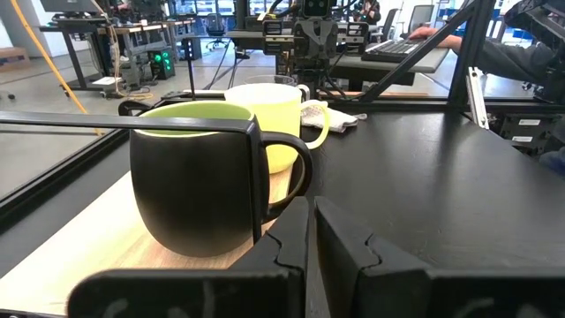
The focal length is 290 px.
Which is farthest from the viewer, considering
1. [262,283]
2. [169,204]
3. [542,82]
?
[542,82]

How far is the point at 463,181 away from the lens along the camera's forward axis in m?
0.42

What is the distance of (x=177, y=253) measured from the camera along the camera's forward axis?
25.4cm

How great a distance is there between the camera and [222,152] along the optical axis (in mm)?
191

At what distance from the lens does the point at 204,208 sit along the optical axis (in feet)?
0.66

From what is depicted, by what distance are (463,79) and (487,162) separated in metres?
0.31

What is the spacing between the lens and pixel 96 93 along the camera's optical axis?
3.92 meters

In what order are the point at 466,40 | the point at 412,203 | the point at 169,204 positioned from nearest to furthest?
the point at 169,204 → the point at 412,203 → the point at 466,40

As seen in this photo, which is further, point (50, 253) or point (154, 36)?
point (154, 36)

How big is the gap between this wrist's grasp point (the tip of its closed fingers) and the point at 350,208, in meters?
0.27

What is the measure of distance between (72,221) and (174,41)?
5.25 m

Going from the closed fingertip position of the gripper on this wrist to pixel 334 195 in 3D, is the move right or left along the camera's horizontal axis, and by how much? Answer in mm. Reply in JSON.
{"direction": "right", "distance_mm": 57}

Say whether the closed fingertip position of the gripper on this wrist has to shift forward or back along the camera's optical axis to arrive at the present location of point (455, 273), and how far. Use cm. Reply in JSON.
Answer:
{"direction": "back", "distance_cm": 7.4}

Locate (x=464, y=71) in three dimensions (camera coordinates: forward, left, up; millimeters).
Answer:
(681, -433, 218)

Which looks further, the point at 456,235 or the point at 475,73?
the point at 475,73

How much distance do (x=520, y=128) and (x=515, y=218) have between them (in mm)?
515

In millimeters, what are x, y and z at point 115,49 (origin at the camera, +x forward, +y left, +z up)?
(3596, 2159, 1429)

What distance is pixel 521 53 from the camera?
763 mm

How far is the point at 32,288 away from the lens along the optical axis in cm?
21.8

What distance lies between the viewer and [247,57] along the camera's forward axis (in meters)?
1.32

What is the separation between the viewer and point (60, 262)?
9.47 inches

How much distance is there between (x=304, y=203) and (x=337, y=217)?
0.58 inches

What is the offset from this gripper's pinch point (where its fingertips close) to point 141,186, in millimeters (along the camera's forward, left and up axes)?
(94, 113, 2)

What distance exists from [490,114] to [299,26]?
0.57m

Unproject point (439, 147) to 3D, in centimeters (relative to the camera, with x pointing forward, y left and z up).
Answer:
(52.4, -28.4, 2.8)

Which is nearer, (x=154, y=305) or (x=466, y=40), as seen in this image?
(x=154, y=305)

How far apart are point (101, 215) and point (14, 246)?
11.6cm
